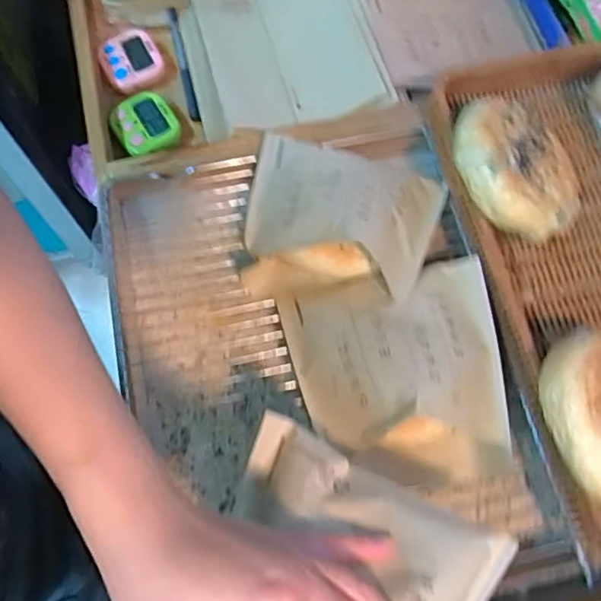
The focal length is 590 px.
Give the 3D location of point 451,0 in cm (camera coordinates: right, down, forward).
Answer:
(16.9, -33.5, 65.4)

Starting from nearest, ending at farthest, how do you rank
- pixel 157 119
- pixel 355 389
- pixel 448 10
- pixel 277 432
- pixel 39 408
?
pixel 39 408 → pixel 277 432 → pixel 355 389 → pixel 157 119 → pixel 448 10

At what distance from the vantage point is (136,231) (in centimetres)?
52.8

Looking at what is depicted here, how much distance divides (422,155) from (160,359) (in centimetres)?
30.0

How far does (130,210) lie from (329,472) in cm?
30.7

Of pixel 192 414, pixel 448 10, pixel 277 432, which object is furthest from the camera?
pixel 448 10

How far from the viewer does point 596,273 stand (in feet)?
1.597

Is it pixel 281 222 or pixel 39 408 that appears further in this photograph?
pixel 281 222

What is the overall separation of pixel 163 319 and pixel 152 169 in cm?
13.6

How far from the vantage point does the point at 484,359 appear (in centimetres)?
43.7

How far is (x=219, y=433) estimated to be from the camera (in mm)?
486

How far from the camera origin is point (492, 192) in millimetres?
429

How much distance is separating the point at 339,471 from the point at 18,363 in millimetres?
190

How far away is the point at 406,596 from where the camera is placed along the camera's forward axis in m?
0.299

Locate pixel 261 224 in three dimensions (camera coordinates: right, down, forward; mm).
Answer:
(-30, -58, 447)

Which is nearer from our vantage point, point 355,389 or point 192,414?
point 355,389

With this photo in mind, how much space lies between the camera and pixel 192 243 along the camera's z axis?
534mm

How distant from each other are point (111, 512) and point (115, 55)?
0.503m

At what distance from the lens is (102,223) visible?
112.5cm

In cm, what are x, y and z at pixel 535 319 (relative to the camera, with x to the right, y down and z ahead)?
(18.7, 1.5, 46.6)

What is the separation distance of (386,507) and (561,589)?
16.7 centimetres

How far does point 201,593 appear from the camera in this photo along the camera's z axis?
240 mm
